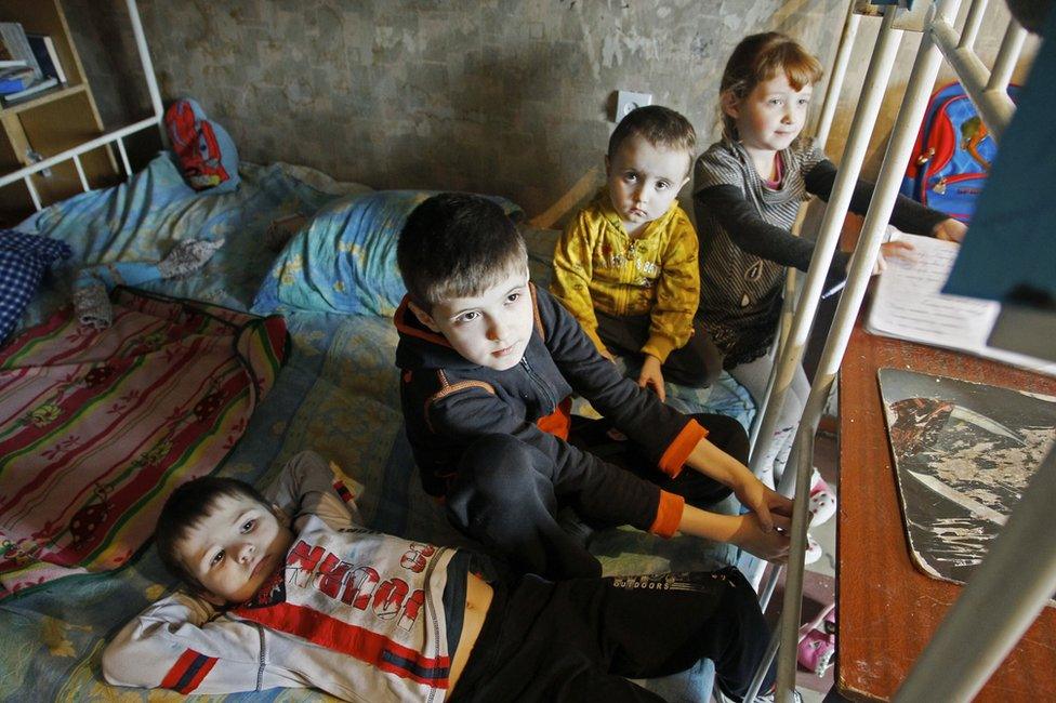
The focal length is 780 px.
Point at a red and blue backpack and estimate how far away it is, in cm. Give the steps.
Location: (951, 154)
Endpoints: (940, 211), (963, 87)
Apparent size = √((963 - 940)² + (211 - 87)²) = 126 px
True size ≈ 23.8 cm
Distance = focal length · true size / apparent size = 780 · 23.8 / 126 = 147.3 cm
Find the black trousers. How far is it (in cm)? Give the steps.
Location: (612, 637)
Endpoints: (470, 657), (762, 620)
Apparent size = √((762 - 470)² + (657 - 620)²) = 294 px
True size ≈ 37.1 cm
Distance = focal length · true size / apparent size = 780 · 37.1 / 294 = 98.4 cm
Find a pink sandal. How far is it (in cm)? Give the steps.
Location: (818, 641)
Endpoints: (810, 671), (829, 604)
Apparent size = √((829 - 810)² + (671 - 604)²) = 70 px
True size ≈ 11.9 cm
Distance = focal length · true size / apparent size = 780 · 11.9 / 70 = 132.6 cm
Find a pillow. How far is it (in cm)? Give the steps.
Location: (346, 257)
Endpoints: (253, 309), (504, 199)
Apparent size = √((504 - 253)² + (309 - 199)²) = 274 px
True size ≈ 59.4 cm
Distance = focal length · true size / apparent size = 780 · 59.4 / 274 = 169.1 cm
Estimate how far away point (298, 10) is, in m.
1.902
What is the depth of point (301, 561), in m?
1.046
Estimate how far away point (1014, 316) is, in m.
0.405
